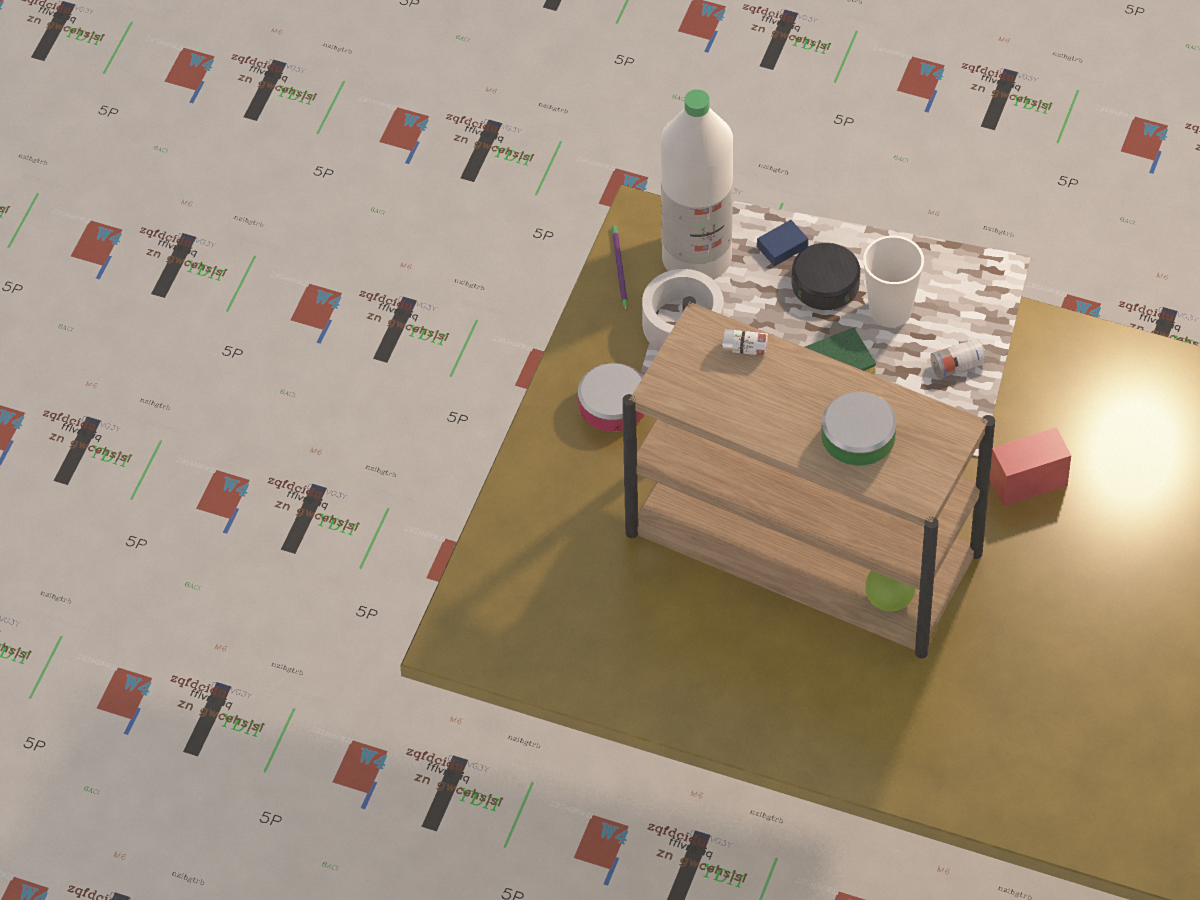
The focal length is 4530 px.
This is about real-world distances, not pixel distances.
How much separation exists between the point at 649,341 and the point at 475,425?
1.093m

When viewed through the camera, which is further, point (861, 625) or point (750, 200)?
point (750, 200)

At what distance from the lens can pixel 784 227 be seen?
567.6cm

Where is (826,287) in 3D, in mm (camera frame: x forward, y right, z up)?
(5603, 280, 201)

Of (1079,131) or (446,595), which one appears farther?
(1079,131)

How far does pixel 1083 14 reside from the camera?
708.4 cm

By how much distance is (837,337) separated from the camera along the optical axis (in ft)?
18.278

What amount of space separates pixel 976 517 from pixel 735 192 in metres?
1.639

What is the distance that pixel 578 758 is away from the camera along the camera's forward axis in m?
6.337

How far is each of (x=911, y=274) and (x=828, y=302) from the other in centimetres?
10.9

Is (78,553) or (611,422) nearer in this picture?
(611,422)

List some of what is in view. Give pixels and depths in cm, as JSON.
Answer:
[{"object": "can", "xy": [607, 395], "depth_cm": 551.6}, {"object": "cup", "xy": [892, 279], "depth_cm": 561.4}]

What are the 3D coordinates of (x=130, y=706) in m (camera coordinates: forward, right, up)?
(6.398, -0.663, -0.362)

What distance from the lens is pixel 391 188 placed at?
22.680 feet

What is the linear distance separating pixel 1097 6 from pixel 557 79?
0.856m

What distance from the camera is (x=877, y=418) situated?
5154 mm

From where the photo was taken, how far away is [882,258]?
219.76 inches

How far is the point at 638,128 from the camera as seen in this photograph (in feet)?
22.869
